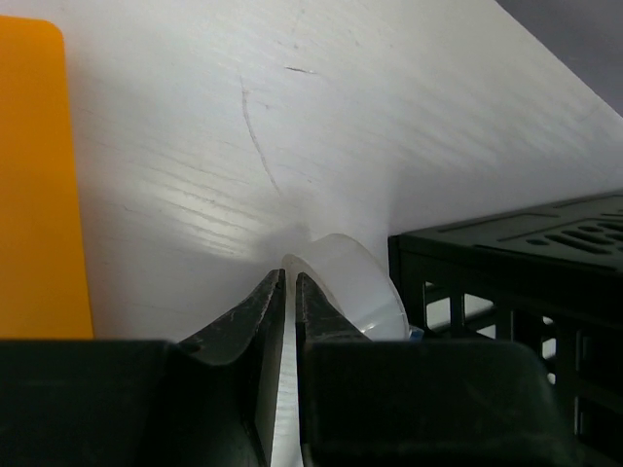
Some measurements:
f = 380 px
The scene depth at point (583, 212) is 18.1 centimetres.
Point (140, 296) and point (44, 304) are 2.8 centimetres apart.
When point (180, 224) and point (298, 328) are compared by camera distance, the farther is point (180, 224).
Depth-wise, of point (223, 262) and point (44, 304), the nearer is point (44, 304).
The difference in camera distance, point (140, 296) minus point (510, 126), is -7.0 centimetres.
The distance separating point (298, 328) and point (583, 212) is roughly 16.7 centimetres.
